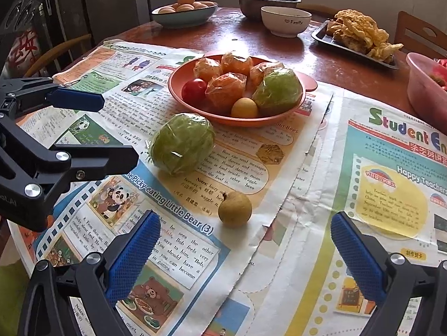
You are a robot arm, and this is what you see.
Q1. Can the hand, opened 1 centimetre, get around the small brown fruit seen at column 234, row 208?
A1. No

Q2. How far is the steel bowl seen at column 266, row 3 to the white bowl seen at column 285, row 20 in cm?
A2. Roughly 12.8 centimetres

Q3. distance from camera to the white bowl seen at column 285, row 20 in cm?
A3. Roughly 36.5 centimetres

